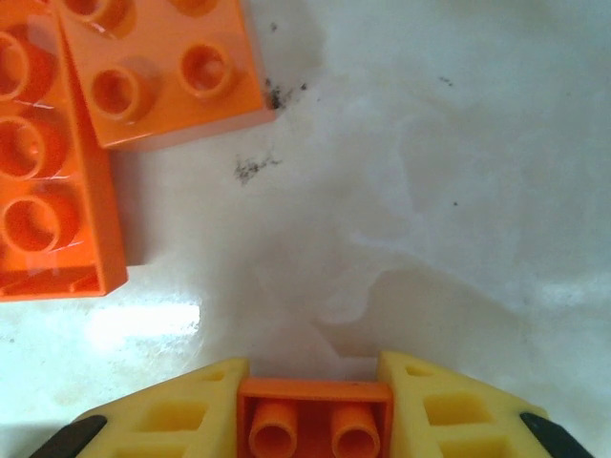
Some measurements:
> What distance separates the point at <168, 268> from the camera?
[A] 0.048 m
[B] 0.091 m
B
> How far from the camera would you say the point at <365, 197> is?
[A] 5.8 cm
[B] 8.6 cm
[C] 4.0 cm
B
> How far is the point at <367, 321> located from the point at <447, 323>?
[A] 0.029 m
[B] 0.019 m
B
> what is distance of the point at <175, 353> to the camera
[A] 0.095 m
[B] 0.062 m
A
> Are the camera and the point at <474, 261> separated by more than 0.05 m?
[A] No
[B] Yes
B
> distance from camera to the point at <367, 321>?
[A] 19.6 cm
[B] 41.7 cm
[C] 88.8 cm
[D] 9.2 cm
D
